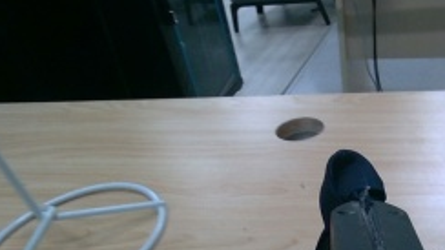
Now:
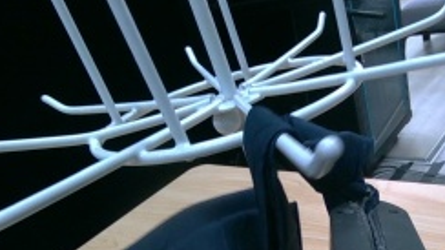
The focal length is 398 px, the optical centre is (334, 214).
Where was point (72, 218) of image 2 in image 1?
out of view
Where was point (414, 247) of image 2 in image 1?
on the gripper
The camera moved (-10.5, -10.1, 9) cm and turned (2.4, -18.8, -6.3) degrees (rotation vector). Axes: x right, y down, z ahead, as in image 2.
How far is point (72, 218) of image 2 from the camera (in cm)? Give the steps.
Same point in image 1: out of view, so can't triangulate
Estimated depth ≈ 102.3 cm
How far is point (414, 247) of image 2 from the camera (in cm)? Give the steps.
Same point in image 1: it moves with the camera, so can't triangulate
Estimated depth ≈ 8.7 cm
